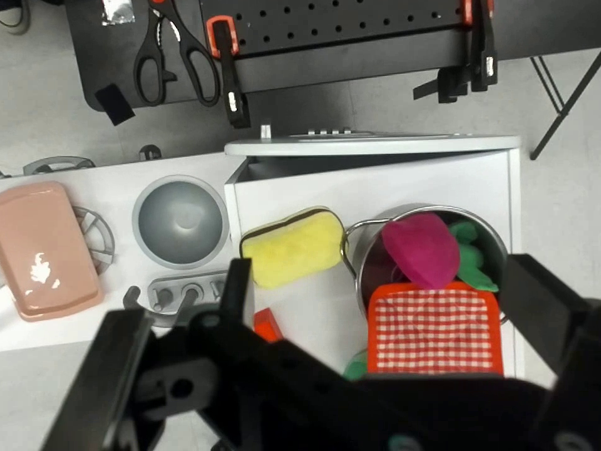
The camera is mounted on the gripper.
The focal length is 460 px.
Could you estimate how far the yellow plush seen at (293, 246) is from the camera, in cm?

The depth is 35.8 centimetres.

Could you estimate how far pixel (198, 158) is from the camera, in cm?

The depth is 76.6 centimetres.

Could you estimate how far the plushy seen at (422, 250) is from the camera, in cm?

The depth is 33.1 centimetres.

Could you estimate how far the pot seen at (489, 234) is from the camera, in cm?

The depth is 35.4 centimetres.

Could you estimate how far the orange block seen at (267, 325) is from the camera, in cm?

The depth is 39.8 centimetres.

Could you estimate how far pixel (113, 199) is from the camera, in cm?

The depth is 77.4 centimetres.

